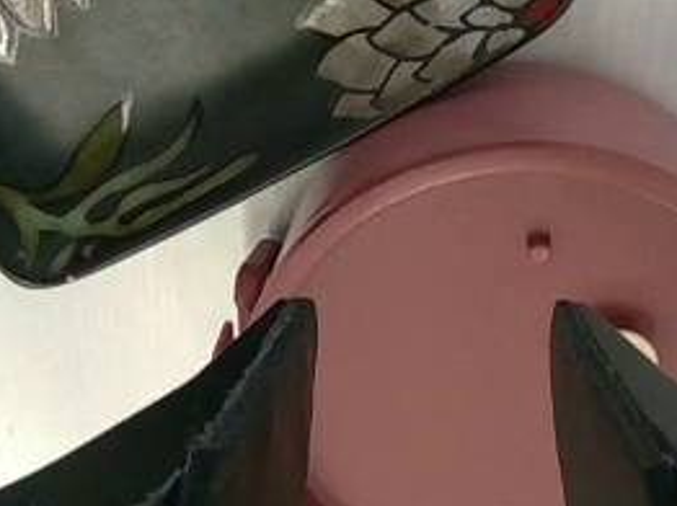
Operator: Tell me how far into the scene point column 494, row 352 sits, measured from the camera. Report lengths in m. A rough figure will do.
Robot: Around 0.26 metres.
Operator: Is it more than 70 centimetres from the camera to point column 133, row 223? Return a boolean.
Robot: False
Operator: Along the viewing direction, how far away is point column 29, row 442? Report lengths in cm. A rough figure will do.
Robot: Around 37 centimetres.
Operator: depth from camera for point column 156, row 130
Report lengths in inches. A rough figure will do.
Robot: Around 12 inches.
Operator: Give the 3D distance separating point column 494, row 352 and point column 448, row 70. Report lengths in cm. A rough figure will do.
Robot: Around 7 centimetres.
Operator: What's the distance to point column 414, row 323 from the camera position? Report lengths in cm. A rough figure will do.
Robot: Around 26 centimetres.
